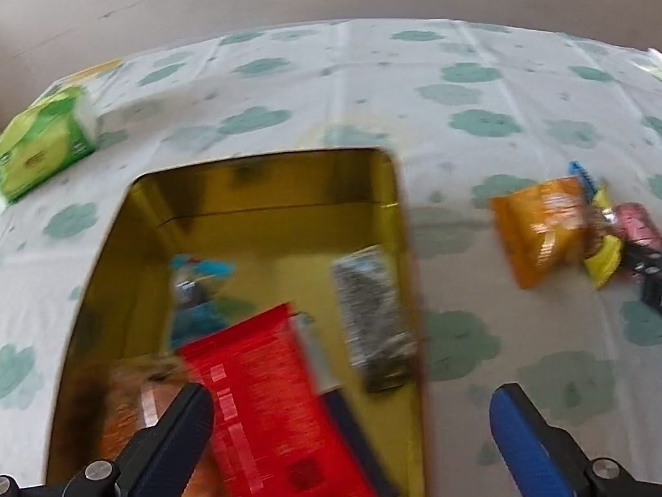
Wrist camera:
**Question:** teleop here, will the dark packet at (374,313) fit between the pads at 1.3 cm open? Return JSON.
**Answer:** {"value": false}

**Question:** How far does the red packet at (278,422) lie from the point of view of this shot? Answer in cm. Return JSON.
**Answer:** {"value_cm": 16.0}

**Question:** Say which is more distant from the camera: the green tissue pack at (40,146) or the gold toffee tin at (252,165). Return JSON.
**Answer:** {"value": "green tissue pack"}

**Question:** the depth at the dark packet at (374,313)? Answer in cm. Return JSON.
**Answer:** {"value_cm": 17.9}

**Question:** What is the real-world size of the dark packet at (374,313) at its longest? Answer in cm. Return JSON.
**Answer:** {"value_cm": 6.9}

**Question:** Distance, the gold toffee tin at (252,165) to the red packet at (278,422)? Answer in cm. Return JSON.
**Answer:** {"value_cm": 15.4}

